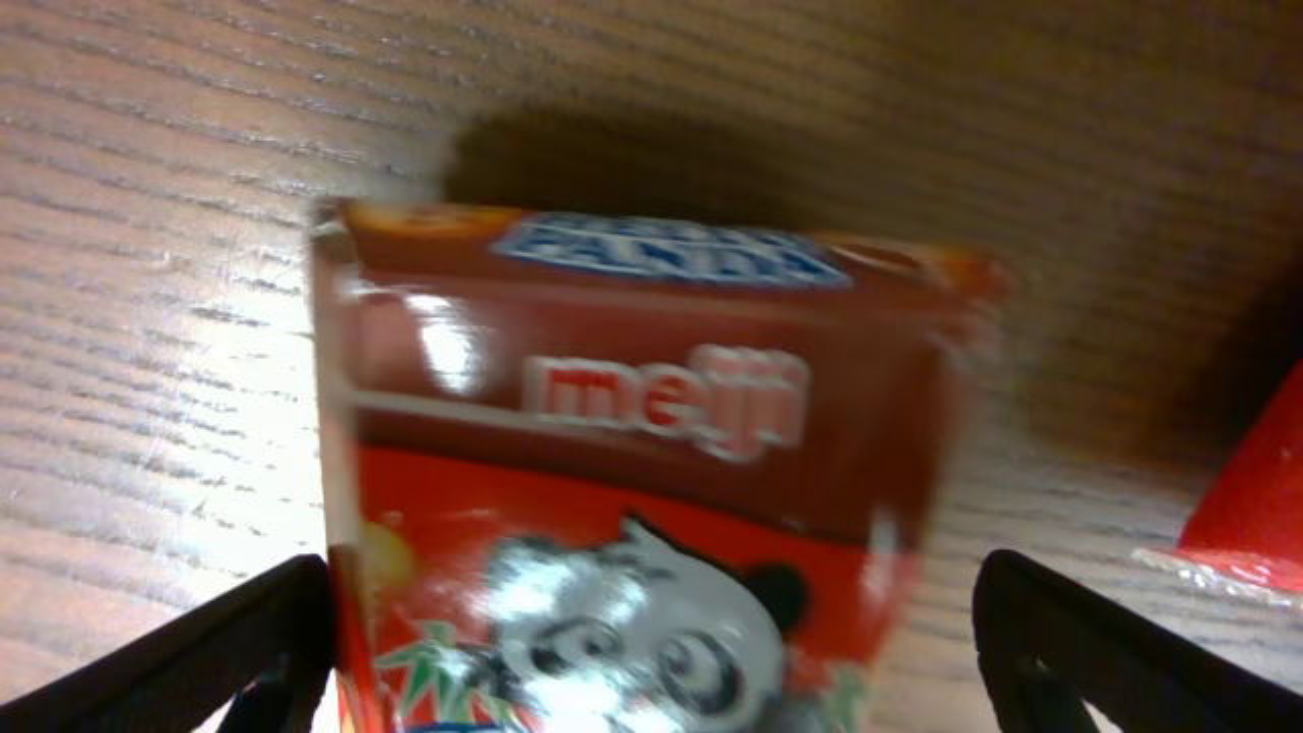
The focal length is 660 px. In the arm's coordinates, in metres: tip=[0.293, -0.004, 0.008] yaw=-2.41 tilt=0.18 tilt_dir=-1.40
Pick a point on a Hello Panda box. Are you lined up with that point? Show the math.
Hello Panda box: at (640, 398)
Where the gripper would land: (644, 606)
Offset right in the image ~ -0.002 m
Offset up in the image ~ 0.040 m
Image right, in the arm's axes = (cos(yaw), sin(yaw)) = (cos(-2.41), sin(-2.41)) = (-0.744, -0.668)
Image up, in the arm's axes = (-sin(yaw), cos(yaw)) = (0.668, -0.744)
Move = offset right * image right + offset up * image up = -0.002 * (-0.744, -0.668) + 0.040 * (0.668, -0.744) = (0.028, -0.028) m
New position = tip + move = (0.293, -0.004) + (0.028, -0.028) = (0.321, -0.032) m
Length of the move = sqrt(0.028**2 + (-0.028)**2) = 0.040 m
Lined up (within 0.02 m)? 0.040 >= 0.02, so no
